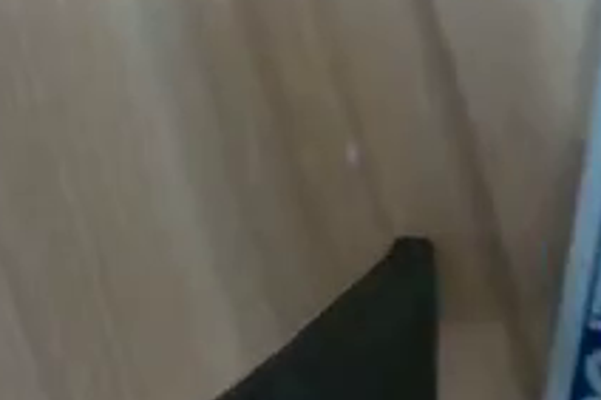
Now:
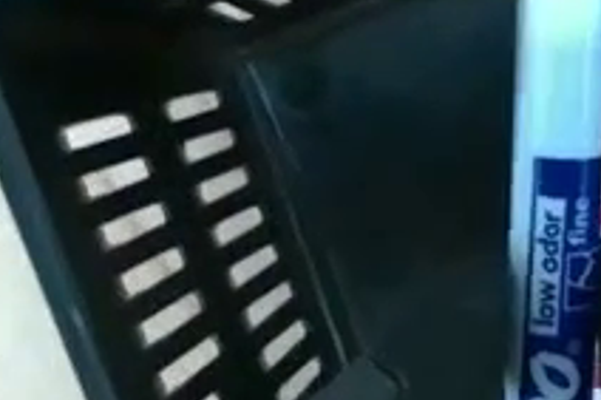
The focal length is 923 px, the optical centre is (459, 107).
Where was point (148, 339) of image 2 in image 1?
out of view
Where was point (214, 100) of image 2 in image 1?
out of view
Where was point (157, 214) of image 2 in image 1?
out of view
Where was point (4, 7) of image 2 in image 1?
out of view
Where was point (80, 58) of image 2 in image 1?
out of view
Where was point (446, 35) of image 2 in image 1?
out of view
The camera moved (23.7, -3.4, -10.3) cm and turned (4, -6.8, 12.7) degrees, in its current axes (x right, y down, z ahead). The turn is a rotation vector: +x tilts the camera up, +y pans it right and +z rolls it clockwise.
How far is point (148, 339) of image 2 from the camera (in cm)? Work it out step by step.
Match in image 1: out of view, so can't triangulate
Depth: about 12.2 cm
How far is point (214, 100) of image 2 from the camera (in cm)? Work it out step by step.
Match in image 1: out of view, so can't triangulate
Depth: about 14.9 cm
